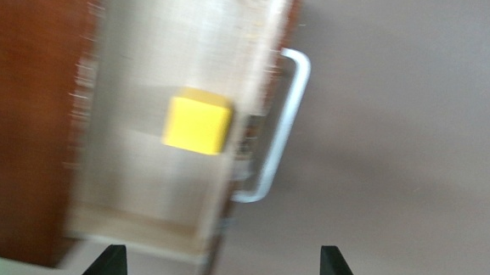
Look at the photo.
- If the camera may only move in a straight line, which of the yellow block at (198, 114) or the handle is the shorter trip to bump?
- The yellow block.
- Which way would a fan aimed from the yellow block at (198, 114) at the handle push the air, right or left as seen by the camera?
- Right.
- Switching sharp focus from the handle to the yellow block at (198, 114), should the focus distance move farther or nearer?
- Nearer.
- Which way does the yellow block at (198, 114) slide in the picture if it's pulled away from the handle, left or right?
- Left.
